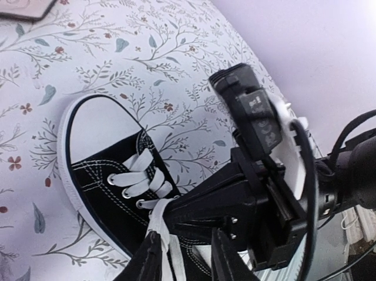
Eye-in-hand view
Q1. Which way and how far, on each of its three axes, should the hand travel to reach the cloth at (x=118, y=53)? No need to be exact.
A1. You'd move 9 cm to the left, 9 cm up and 21 cm forward.

